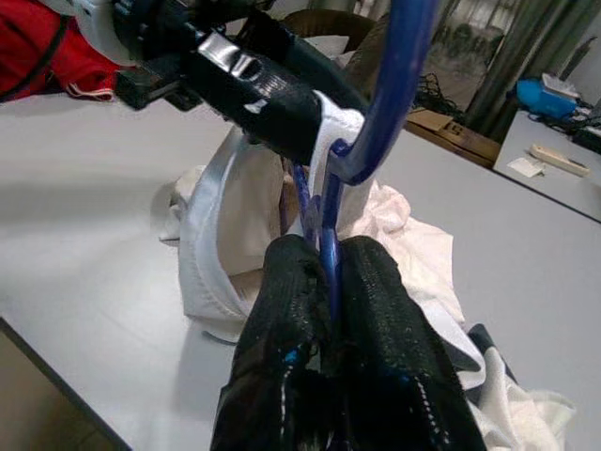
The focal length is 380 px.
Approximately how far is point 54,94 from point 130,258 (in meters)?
0.339

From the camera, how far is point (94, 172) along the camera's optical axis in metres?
0.392

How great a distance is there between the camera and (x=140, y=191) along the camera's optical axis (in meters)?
0.388

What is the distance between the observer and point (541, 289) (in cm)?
44.9

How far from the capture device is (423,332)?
63 mm

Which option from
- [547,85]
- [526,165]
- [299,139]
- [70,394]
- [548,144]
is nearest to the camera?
[299,139]

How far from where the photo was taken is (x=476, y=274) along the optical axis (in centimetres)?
43.6

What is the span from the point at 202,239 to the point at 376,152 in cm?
14.4

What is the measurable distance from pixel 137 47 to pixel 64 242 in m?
0.216

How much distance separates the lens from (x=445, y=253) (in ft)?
1.444

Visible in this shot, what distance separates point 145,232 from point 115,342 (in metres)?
0.116

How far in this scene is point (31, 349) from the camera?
0.776 ft

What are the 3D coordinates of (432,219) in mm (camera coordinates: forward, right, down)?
(515, 181, -3)

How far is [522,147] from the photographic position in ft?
3.082

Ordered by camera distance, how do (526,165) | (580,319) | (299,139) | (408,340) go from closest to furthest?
(408,340) → (299,139) → (580,319) → (526,165)

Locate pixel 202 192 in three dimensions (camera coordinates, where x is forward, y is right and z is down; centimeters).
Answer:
(18.7, -4.9, -1.5)

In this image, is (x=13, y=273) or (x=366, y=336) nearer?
(x=366, y=336)

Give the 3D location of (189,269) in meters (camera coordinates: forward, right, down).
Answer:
(0.201, -0.059, 0.025)

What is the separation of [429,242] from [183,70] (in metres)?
0.364

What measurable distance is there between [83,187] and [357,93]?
31.3 cm

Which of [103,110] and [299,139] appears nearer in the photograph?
[299,139]

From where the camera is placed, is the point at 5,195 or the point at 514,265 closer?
the point at 5,195

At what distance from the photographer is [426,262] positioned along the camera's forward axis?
415mm
